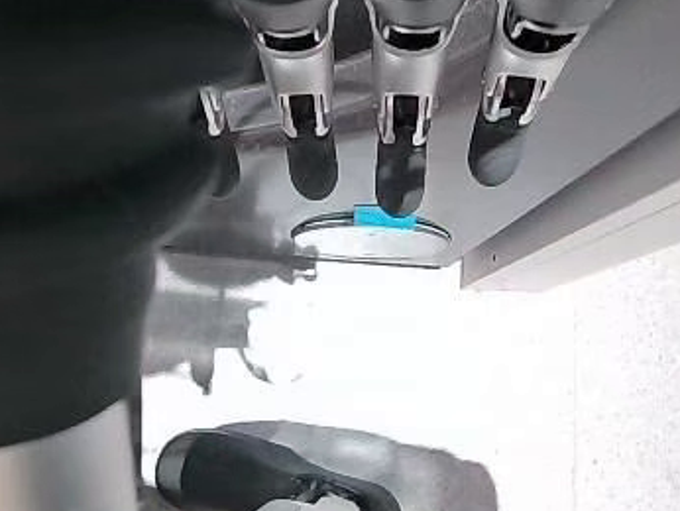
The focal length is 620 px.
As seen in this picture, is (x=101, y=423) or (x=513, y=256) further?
(x=513, y=256)

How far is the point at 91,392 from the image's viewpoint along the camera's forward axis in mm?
75

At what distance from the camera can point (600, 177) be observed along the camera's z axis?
0.301 meters

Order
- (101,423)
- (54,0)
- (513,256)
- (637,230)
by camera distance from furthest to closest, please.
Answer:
(513,256)
(637,230)
(101,423)
(54,0)

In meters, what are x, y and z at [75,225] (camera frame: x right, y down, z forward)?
(-0.026, -0.003, 0.062)

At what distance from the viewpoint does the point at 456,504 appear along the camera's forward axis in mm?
508

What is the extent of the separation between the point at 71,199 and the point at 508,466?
524 millimetres

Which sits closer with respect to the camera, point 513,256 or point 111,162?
point 111,162

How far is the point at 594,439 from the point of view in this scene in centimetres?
53.1

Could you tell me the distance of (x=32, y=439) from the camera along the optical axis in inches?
2.91

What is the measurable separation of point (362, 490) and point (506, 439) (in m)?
0.145

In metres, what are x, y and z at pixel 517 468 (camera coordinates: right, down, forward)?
(0.154, 0.184, 0.519)

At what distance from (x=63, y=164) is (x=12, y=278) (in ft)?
0.043

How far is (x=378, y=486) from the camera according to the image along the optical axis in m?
0.475

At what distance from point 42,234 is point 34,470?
0.035 m

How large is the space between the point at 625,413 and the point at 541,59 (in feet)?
1.632

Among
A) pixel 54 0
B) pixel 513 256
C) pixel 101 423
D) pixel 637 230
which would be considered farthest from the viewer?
pixel 513 256

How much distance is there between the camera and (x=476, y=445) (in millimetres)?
521

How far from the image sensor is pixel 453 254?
1.616 feet

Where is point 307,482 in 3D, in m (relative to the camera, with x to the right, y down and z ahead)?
(-0.024, 0.169, 0.443)

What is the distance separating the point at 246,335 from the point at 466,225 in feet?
0.699

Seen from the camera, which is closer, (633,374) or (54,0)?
(54,0)

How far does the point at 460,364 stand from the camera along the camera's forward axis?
0.534 metres
